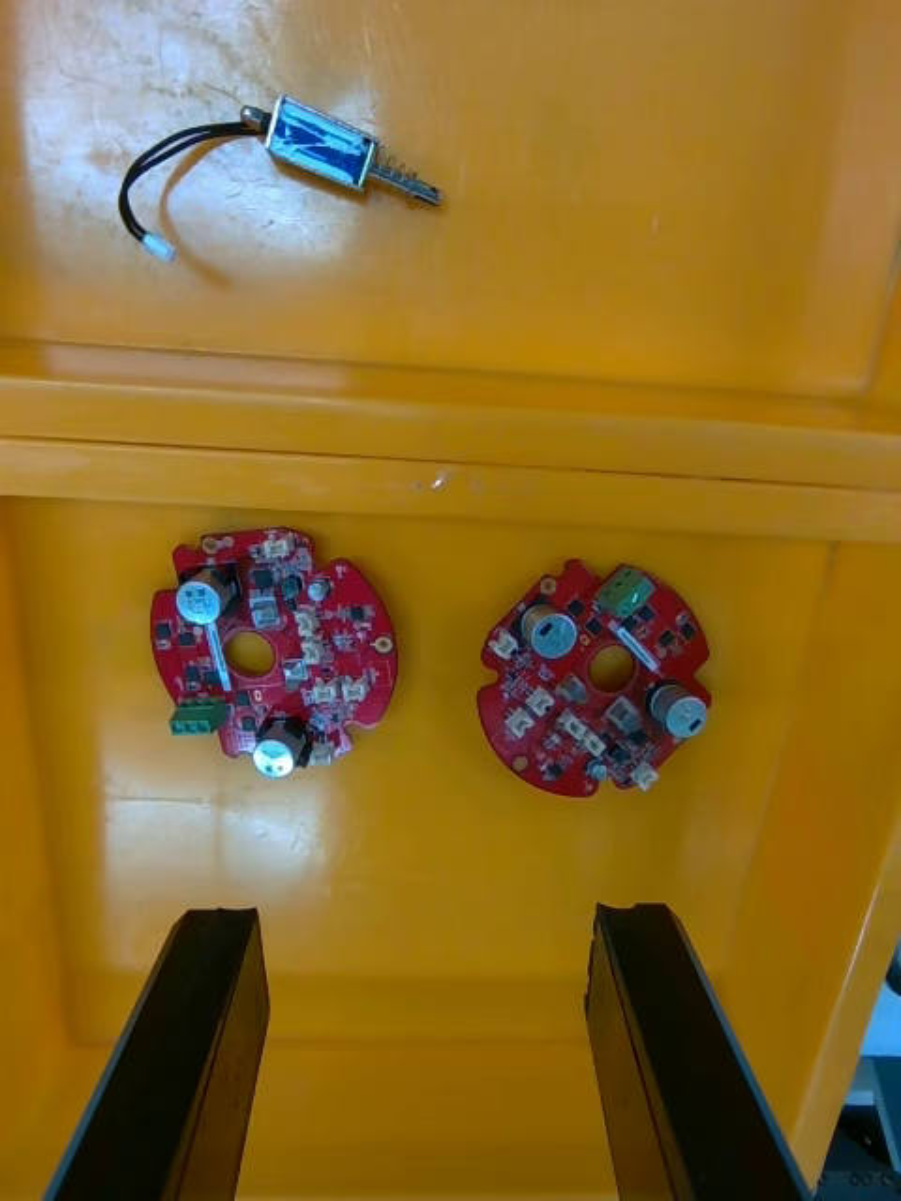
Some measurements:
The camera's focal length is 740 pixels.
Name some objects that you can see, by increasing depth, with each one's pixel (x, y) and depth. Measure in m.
- small metal solenoid: [297, 134]; 0.210 m
- red circuit board: [331, 637]; 0.261 m
- red circuit board: [543, 719]; 0.276 m

